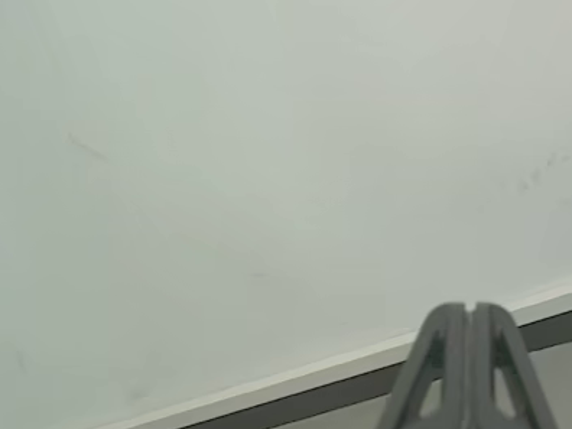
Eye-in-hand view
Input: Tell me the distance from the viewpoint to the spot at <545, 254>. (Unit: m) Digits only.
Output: 0.667
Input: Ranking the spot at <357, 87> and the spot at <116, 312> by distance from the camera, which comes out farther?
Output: spot at <116, 312>
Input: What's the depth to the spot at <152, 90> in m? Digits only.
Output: 0.645
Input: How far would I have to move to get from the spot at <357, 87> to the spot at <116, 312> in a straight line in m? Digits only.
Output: 0.351
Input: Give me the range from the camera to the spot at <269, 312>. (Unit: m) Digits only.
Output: 0.751
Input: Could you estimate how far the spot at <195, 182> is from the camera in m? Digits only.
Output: 0.684
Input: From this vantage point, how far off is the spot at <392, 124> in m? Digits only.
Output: 0.624
